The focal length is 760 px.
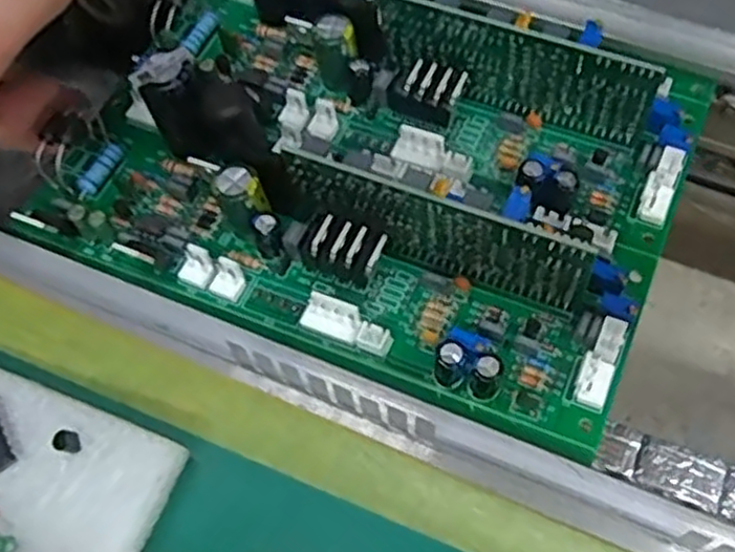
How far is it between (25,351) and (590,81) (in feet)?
0.546

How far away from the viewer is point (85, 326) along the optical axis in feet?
0.663

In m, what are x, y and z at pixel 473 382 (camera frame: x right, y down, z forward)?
(0.029, 0.028, 0.198)

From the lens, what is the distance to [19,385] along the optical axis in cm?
18.4

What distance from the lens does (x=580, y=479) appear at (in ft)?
0.580

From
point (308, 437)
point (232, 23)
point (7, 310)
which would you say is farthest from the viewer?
point (232, 23)

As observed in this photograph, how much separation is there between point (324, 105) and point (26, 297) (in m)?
0.100

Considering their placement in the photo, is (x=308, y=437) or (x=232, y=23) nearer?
(x=308, y=437)

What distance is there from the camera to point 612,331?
0.643 feet

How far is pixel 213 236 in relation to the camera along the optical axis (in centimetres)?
22.7

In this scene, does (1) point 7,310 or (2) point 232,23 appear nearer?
(1) point 7,310

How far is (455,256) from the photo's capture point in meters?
0.206

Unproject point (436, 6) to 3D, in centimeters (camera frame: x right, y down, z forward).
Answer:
(2.1, -7.6, 22.0)

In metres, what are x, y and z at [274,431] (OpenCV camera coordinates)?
(-0.021, 0.037, 0.180)

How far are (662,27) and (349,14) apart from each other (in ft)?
0.328

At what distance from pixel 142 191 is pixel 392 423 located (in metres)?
0.108

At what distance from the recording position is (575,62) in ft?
0.688

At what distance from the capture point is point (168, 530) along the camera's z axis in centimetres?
17.6

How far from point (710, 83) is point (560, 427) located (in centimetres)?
12.7

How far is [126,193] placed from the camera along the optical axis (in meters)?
0.234

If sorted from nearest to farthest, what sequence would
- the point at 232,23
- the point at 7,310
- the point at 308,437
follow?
the point at 308,437 → the point at 7,310 → the point at 232,23

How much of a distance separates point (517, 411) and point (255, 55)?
0.483ft
